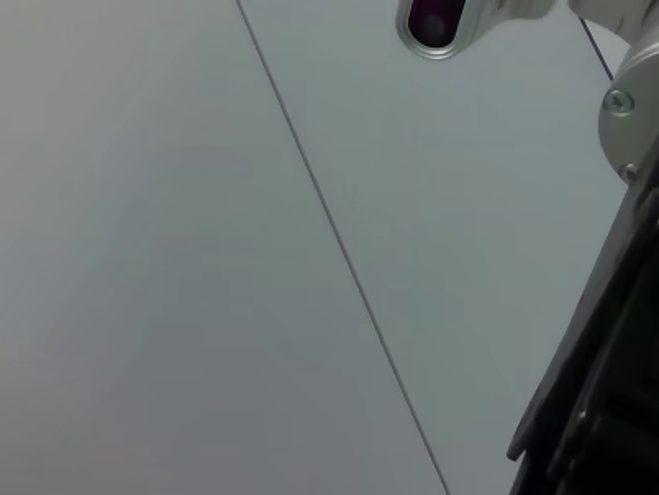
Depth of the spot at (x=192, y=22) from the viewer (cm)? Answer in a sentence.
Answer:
From the viewpoint of this photo, the spot at (x=192, y=22) is 53.3 cm away.
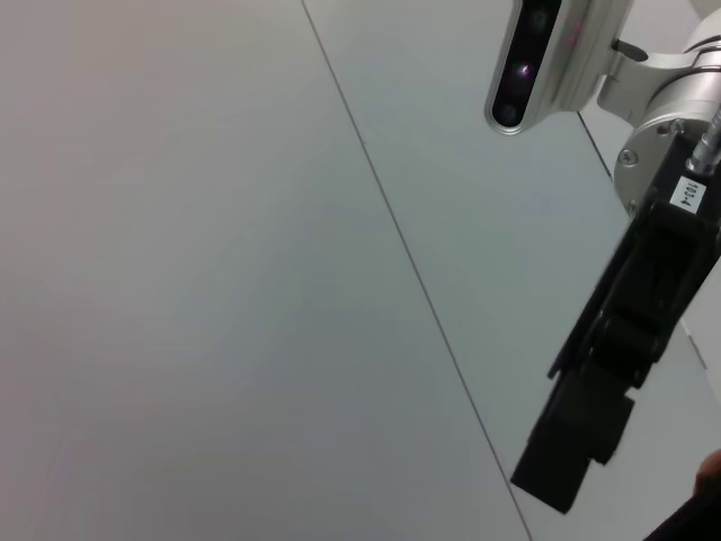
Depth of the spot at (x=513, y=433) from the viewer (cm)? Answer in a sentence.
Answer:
From the viewpoint of this photo, the spot at (x=513, y=433) is 55.5 cm away.
